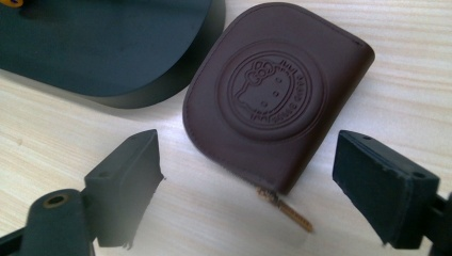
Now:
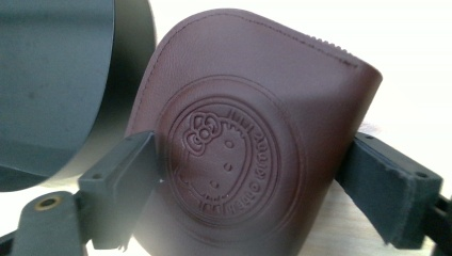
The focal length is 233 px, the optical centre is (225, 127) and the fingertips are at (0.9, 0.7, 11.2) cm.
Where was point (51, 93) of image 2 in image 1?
[138, 49]
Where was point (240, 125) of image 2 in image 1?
[288, 69]
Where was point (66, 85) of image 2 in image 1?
[152, 45]
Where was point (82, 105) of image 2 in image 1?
[161, 59]
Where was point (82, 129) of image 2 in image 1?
[155, 74]
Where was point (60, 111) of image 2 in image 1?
[142, 61]
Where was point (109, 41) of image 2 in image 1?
[200, 21]
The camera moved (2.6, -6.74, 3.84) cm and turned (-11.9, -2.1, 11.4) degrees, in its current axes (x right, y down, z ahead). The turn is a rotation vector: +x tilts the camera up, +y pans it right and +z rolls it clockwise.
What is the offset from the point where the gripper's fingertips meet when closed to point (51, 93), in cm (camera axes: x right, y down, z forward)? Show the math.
Match in image 1: (138, 49)
Lens distortion: small
Corrected for the turn = (138, 49) rotated by (11.9, 2.1, -11.4) degrees = (121, 13)
Shift in y = 13 − 93 = -80 px
Pixels from centre = 13 − 127 = -114 px
Depth = (focal length × move down − pixels from centre × move ahead) / shift = (233 × (-6.74) − (-114) × 3.84) / (-80) = (-1570.42 − (-437.76)) / (-80) = -1132.66 / (-80) = 14.2 cm
Right of the camera ≈ -10.8 cm
Down from the camera ≈ -2.1 cm
Offset = (right, down, depth) − fingertips = (-10.8, -2.1, 14.2) − (0.9, 0.7, 11.2) = (-11.7, -2.8, 3.0) cm
If I closed now, would that point be between the fingertips? no
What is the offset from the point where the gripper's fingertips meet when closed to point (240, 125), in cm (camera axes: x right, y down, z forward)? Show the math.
Match in image 1: (288, 69)
Lens distortion: small
Corrected for the turn = (288, 69) rotated by (11.9, 2.1, -11.4) degrees = (284, 0)
Shift in y = 0 − 125 = -125 px
Pixels from centre = 0 − 127 = -127 px
Depth = (focal length × move down − pixels from centre × move ahead) / shift = (233 × (-6.74) − (-127) × 3.84) / (-125) = (-1570.42 − (-487.68)) / (-125) = -1082.74 / (-125) = 8.7 cm
Right of the camera = (x − centre x) × depth / focal length = (240 − 225) × 8.7 / 233 = 0.6 cm
Down from the camera = (y − centre y) × depth / focal length = (125 − 127) × 8.7 / 233 = -0.1 cm
Offset = (right, down, depth) − fingertips = (0.6, -0.1, 8.7) − (0.9, 0.7, 11.2) = (-0.3, -0.8, -2.5) cm
If I closed now, would that point be between the fingertips? maybe
